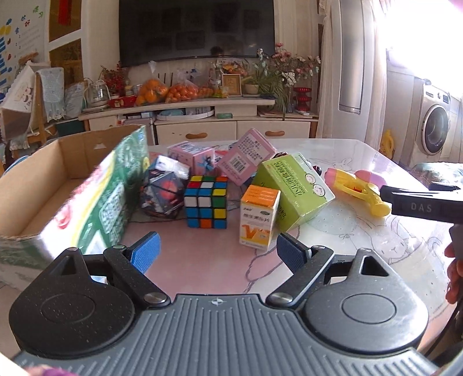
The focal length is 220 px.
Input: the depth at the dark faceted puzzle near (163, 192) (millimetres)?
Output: It's about 248 millimetres away.
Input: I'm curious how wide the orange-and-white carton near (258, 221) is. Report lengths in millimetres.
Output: That'd be about 36 millimetres.
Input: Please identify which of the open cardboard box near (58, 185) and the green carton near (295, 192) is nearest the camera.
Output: The closer one is the green carton.
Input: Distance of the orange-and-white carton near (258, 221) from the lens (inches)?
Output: Close to 8 inches.
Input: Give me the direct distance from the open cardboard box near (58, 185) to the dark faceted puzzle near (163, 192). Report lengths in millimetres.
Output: That's roughly 282 millimetres.
